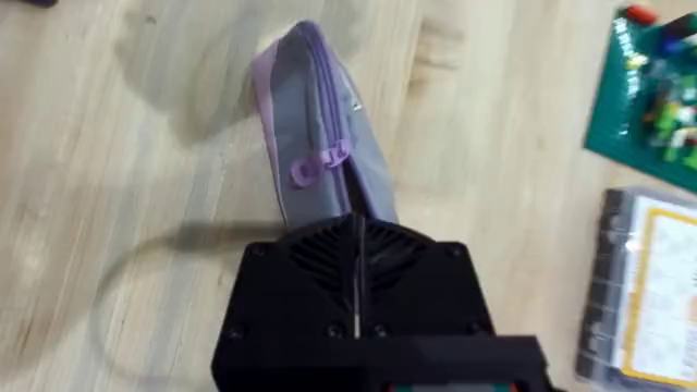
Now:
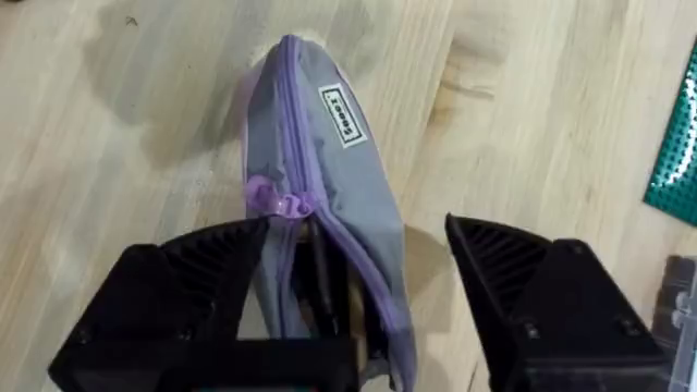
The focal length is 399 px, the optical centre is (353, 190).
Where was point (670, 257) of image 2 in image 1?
[606, 191]
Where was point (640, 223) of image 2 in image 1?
[582, 164]
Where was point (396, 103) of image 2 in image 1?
[380, 78]
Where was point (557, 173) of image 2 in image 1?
[513, 128]
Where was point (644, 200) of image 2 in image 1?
[584, 147]
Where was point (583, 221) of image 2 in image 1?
[536, 166]
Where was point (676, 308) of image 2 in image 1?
[613, 229]
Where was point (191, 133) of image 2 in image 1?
[211, 112]
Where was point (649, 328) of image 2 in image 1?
[593, 247]
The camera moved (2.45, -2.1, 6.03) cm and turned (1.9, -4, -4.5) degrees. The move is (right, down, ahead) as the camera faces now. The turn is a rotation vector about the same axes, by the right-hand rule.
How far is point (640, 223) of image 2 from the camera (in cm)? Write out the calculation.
Match in image 1: (582, 164)
Lens distortion: small
With the camera's turn undone = (582, 164) rotated by (-1.9, 4, 4.5) degrees = (621, 196)
Disparity in y = 196 - 223 = -27 px
Pixels from centre = 196 - 190 = 6 px
Depth = (focal length * move down - pixels from centre * move ahead) / disparity = (399 * (-2.1) - 6 * 6.03) / (-27) = (-837.9 - 36.18) / (-27) = -874.08 / (-27) = 32.4 cm
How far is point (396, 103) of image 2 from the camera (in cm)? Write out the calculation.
Match in image 1: (380, 78)
Lens distortion: small
With the camera's turn undone = (380, 78) rotated by (-1.9, 4, 4.5) degrees = (416, 95)
Disparity in x = 416 - 396 = 20 px
Pixels from centre = 416 - 353 = 63 px
Depth = (focal length * move right - pixels from centre * move ahead) / disparity = (399 * 2.45 - 63 * 6.03) / 20 = (977.55 - 379.89) / 20 = 597.66 / 20 = 29.9 cm
